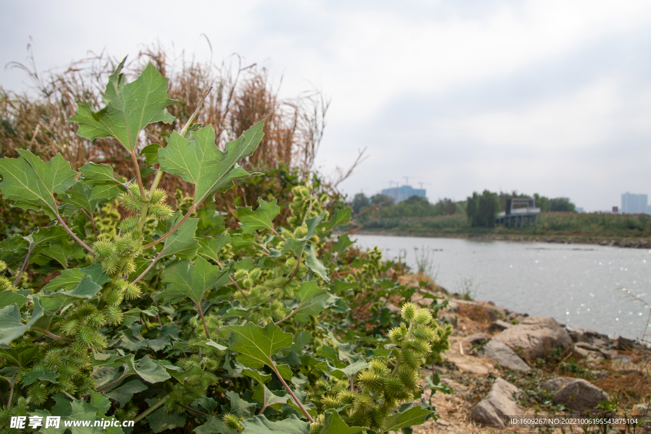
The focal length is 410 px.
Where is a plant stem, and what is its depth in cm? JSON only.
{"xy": [290, 391], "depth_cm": 44.4}
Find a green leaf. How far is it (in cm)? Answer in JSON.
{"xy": [127, 107], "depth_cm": 41.9}
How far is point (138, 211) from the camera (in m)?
0.460
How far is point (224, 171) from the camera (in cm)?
42.6
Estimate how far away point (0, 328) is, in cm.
33.4
